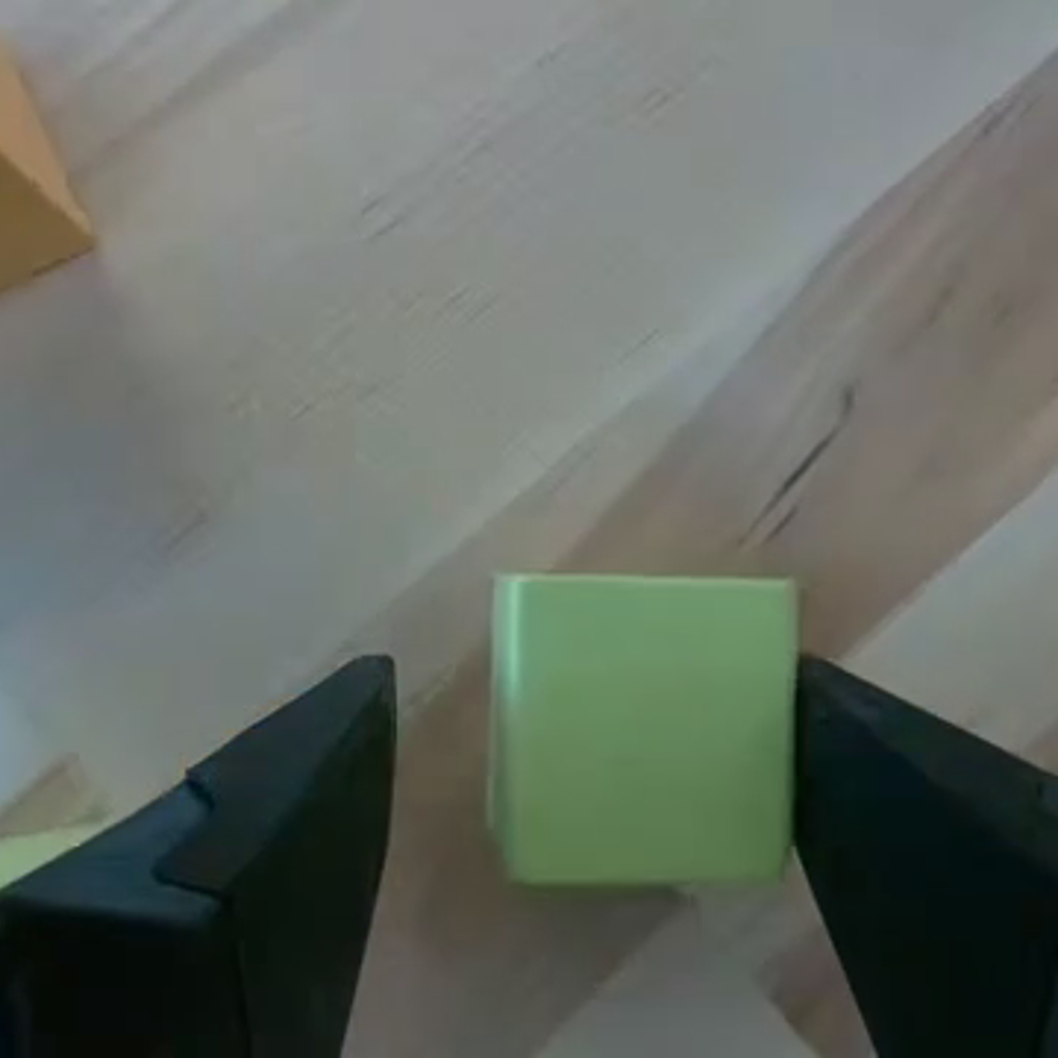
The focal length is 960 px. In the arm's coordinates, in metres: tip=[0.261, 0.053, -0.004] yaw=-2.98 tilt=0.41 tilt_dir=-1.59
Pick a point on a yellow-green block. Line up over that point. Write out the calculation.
Yellow-green block: pixel (642, 730)
Spot straight below the gripper: (597, 703)
Offset right in the image ≈ 0.002 m
Offset up in the image ≈ -0.001 m
Image right, in the arm's axes = (cos(yaw), sin(yaw)) = (cos(-2.98), sin(-2.98)) = (-0.987, -0.161)
Image up, in the arm's axes = (-sin(yaw), cos(yaw)) = (0.161, -0.987)
Move = offset right * image right + offset up * image up = 0.002 * (-0.987, -0.161) + (-0.001) * (0.161, -0.987) = (-0.002, 0.001) m
Goal = tip + move = (0.261, 0.053) + (-0.002, 0.001) = (0.259, 0.054) m
Distance to move = sqrt((-0.002)^2 + 0.001^2) = 0.002 m
Lined up already (within 0.02 m)? 0.002 < 0.02, so yes
